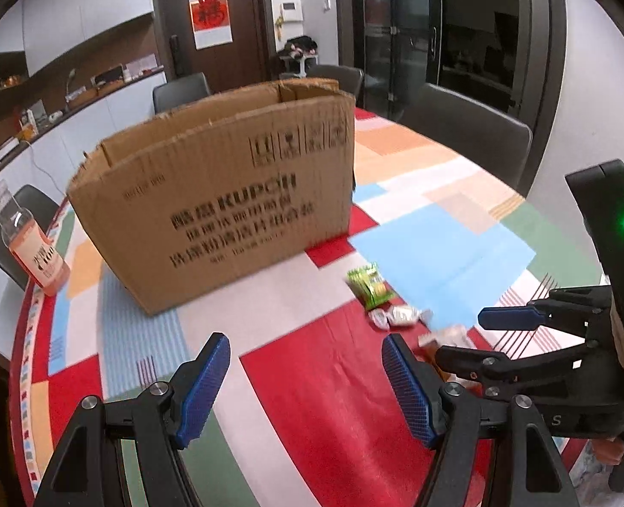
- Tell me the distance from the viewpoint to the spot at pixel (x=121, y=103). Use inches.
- 49.1 in
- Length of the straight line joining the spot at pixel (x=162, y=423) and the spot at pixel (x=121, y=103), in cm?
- 208.1 cm
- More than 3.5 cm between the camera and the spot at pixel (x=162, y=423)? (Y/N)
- Y
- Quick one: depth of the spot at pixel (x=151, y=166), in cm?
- 14.0 cm
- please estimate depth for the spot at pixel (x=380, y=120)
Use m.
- 0.580 m
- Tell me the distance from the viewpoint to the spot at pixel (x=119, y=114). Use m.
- 1.287 m
